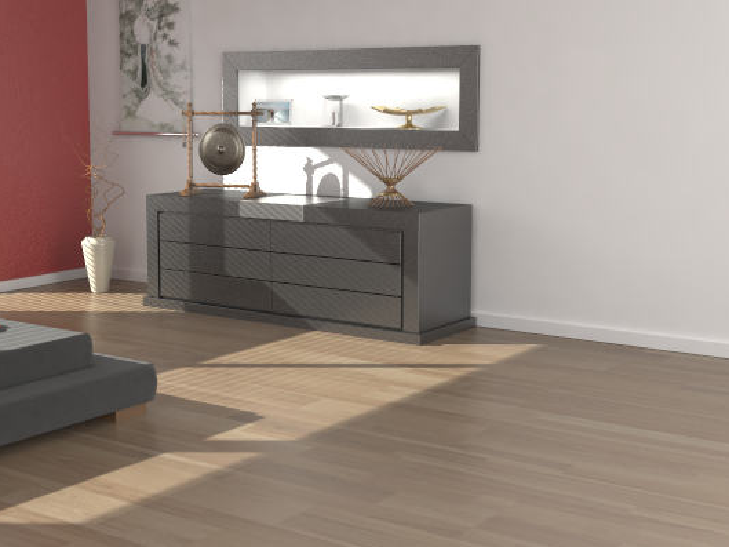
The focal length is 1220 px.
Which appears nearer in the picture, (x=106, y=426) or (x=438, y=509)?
(x=438, y=509)

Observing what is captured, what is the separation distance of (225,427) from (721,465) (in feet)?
5.34

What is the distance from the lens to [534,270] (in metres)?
5.93

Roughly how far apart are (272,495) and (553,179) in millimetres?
2736

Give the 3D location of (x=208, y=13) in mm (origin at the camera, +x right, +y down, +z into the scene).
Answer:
(-878, -1472, 6823)

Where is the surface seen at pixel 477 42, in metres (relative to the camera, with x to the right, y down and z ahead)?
(0.54, -1.12, 5.93)

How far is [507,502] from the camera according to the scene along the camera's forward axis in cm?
357

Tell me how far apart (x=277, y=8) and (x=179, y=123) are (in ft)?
3.09

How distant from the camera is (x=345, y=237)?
5821 mm

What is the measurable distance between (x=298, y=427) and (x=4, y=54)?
3.63 m

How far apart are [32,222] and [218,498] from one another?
403cm

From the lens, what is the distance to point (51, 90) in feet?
23.5

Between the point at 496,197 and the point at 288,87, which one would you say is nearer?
the point at 496,197

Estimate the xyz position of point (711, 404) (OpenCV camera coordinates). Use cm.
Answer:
(128, 48, 469)

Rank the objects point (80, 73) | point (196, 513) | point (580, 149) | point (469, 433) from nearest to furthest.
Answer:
point (196, 513) → point (469, 433) → point (580, 149) → point (80, 73)

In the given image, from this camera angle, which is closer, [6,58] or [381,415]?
[381,415]

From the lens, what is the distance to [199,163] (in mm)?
7000

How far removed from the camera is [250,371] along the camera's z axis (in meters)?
5.11

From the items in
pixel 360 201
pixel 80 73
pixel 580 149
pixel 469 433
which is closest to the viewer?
pixel 469 433

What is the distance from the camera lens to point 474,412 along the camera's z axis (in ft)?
14.8

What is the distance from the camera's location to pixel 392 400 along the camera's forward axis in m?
4.68

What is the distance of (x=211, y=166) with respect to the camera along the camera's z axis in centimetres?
649

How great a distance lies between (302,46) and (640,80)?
1.86m
